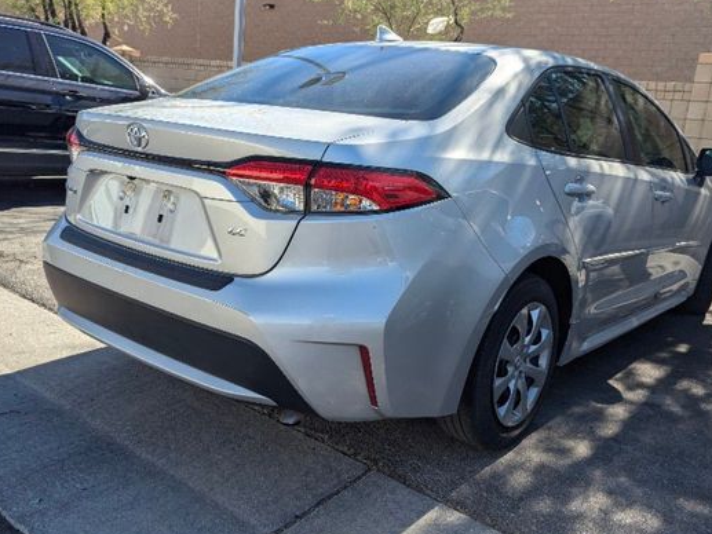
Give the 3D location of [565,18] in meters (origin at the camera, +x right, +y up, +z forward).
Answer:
(5.19, 6.16, 18.27)

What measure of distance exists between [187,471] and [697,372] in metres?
2.99

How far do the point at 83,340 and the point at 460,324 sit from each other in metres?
2.36

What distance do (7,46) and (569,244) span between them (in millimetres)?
6117

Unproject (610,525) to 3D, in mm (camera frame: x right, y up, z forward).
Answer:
(928, -941, 2683)

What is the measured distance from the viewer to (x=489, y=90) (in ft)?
9.70

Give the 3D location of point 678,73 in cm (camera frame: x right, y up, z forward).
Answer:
(726, 436, 1657)

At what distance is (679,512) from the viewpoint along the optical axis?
279 cm

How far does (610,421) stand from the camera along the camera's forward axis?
140 inches

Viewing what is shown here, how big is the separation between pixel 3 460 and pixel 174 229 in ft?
3.70

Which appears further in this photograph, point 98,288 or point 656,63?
point 656,63

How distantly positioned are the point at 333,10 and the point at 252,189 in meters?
21.9

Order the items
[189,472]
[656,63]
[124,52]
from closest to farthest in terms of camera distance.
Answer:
1. [189,472]
2. [656,63]
3. [124,52]

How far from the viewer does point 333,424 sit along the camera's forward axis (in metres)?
3.30

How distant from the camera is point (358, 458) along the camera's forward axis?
302 cm

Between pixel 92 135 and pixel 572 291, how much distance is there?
7.09 feet

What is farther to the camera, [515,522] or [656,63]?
[656,63]

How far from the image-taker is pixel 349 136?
2483 millimetres

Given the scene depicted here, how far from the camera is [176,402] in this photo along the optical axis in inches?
134

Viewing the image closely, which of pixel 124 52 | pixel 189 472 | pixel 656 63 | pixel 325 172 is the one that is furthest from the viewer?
pixel 124 52

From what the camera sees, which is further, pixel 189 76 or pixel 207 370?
pixel 189 76

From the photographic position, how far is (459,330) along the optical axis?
2.61m

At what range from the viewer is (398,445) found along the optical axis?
3152 mm
